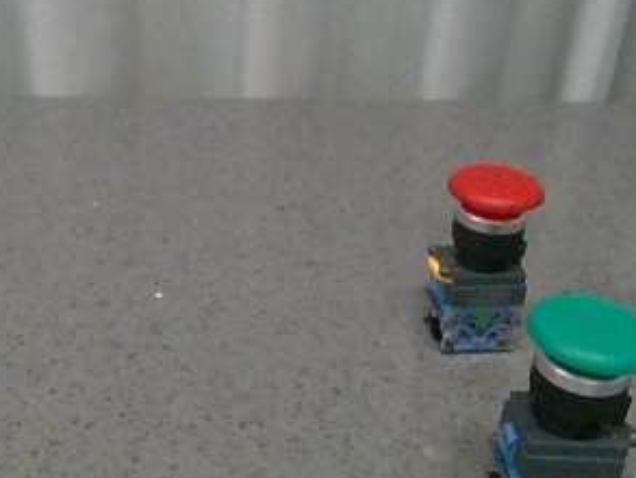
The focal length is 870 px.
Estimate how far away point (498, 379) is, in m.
0.361
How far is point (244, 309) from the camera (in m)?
0.404
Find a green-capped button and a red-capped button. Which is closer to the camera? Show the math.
Green-capped button: at (595, 335), depth ≈ 26.2 cm
Red-capped button: at (493, 192), depth ≈ 34.4 cm
Comparison: 26.2 < 34.4
Answer: green-capped button
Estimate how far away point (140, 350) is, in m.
0.375
